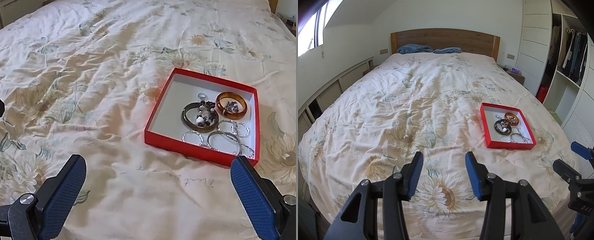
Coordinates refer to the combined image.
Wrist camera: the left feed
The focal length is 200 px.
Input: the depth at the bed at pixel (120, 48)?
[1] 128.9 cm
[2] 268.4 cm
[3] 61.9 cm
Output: 3
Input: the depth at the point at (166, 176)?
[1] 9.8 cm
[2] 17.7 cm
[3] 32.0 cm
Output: 3
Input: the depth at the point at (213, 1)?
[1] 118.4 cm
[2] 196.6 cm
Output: 1
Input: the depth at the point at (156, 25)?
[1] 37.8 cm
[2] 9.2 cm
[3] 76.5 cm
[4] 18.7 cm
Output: 3
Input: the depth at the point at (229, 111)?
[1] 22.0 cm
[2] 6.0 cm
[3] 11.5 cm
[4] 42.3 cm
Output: 4
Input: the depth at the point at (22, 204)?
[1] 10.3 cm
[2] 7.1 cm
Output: 2
